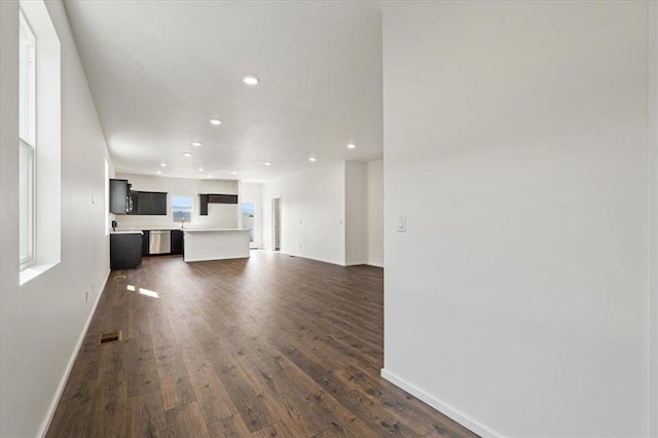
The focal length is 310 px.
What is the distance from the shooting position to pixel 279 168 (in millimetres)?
8680

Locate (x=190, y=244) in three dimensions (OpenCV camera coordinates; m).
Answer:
(-3.80, 0.69, 8.43)

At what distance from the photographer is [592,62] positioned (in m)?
1.27

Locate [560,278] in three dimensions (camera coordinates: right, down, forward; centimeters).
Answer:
(103, 26, 137)

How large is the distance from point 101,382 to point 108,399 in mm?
277

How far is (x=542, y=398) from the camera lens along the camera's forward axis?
4.67ft

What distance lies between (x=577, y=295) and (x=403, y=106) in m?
1.46

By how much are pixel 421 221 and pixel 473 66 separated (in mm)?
934

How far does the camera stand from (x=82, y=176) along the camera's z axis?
3.03m

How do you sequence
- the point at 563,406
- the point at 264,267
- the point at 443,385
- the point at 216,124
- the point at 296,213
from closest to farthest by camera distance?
the point at 563,406
the point at 443,385
the point at 216,124
the point at 264,267
the point at 296,213

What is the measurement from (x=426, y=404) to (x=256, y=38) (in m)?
2.94

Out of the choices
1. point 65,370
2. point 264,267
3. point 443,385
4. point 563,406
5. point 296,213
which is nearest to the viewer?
point 563,406

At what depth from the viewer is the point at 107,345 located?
2.81m

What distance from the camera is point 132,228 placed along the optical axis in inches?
393

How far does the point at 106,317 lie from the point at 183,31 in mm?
3275

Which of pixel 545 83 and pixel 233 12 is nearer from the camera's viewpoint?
pixel 545 83

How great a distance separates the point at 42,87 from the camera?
2062 millimetres

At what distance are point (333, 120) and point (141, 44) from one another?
2.57m

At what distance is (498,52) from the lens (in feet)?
5.22

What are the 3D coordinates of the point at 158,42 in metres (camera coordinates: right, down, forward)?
(-1.41, -1.46, 2.54)

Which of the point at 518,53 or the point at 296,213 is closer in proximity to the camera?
the point at 518,53

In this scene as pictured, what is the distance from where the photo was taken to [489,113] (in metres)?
1.63

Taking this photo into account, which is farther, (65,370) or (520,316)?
(65,370)
